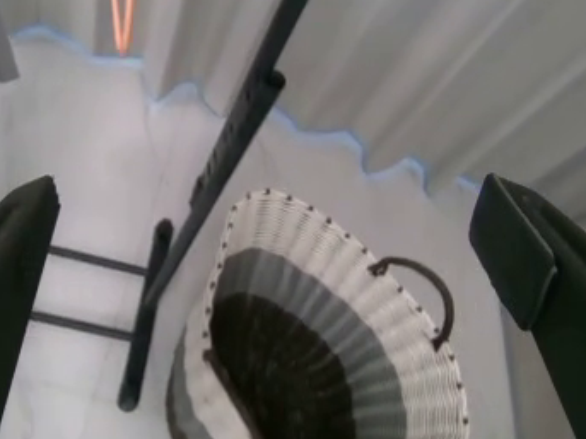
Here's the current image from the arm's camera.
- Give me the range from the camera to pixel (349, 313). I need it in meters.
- I'd say 0.95m.
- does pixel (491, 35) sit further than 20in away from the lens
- Yes
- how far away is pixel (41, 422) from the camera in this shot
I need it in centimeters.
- 97cm from the camera.
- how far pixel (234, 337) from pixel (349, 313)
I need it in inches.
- About 10in, straight-line.
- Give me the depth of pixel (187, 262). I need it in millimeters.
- Somewhere near 1195mm.
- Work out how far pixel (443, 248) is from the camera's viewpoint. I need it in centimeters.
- Roughly 152cm from the viewpoint.
